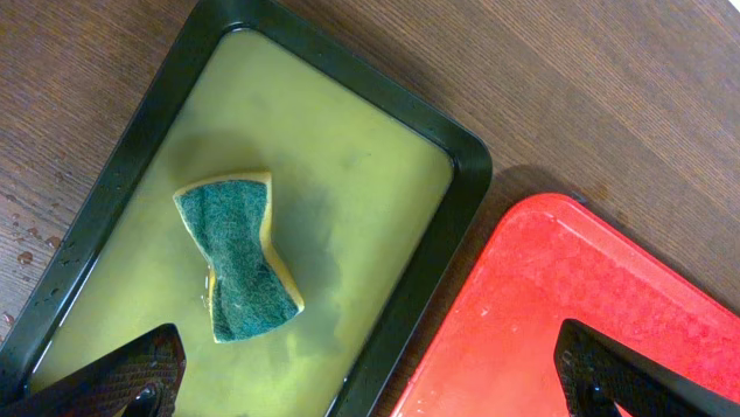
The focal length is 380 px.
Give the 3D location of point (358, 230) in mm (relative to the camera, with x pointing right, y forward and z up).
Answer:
(-7, 256, -15)

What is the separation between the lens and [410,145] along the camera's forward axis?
0.26 m

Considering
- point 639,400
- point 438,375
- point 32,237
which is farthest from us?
point 438,375

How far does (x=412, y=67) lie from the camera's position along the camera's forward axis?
0.26 metres

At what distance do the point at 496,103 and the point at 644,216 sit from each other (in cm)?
17.2

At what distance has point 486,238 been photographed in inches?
11.13

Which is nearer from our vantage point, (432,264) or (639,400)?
(639,400)

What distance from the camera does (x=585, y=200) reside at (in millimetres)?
305

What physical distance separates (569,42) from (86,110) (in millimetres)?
330

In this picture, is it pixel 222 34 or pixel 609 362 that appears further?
pixel 222 34

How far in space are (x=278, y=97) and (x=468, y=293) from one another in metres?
0.19

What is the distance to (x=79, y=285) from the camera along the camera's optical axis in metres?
0.22

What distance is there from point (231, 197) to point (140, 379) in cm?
14.0

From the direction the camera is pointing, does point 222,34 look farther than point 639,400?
Yes

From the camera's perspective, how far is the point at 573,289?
1.005ft

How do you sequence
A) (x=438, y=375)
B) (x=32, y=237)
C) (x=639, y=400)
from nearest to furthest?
(x=639, y=400) → (x=32, y=237) → (x=438, y=375)

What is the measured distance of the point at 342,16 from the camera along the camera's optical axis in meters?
0.24

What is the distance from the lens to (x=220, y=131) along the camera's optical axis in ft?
0.75

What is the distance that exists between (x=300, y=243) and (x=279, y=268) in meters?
0.02

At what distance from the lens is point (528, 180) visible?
290 millimetres

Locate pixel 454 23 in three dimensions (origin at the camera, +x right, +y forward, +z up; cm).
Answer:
(5.9, 26.4, 12.9)

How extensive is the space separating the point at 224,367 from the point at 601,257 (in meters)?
0.30

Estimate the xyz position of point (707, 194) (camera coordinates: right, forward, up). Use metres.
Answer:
(0.306, 0.337, 0.013)
